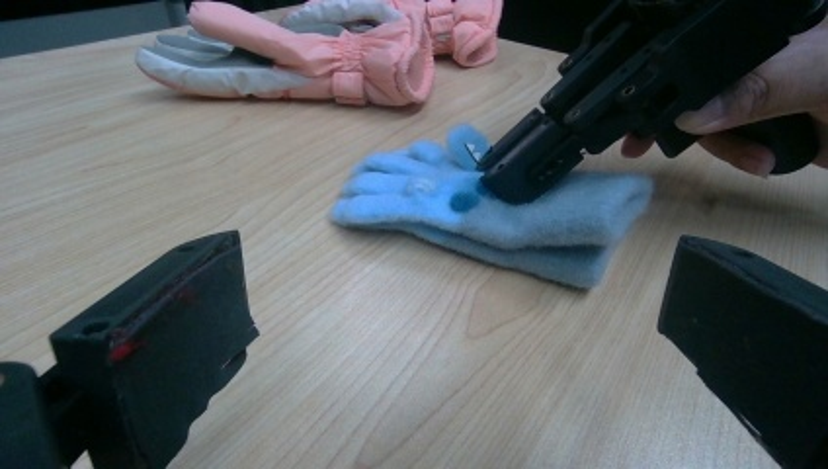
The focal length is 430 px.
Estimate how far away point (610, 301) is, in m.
0.173
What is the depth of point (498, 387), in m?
0.141
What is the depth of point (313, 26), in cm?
34.9
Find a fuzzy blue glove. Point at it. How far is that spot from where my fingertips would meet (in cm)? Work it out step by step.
Where the fingertips would meet: at (450, 263), depth ≈ 11.4 cm
Fuzzy blue glove: at (414, 192), depth ≈ 19.2 cm
Forward = object depth - fingertip depth = 19.2 - 11.4 = 7.8 cm
Right of the fingertips ≈ -0.9 cm
Down from the fingertips ≈ -2.7 cm
Straight-line distance = √(forward² + right² + down²) = √(7.8² + (-0.9)² + (-2.7)²) = 8.3 cm
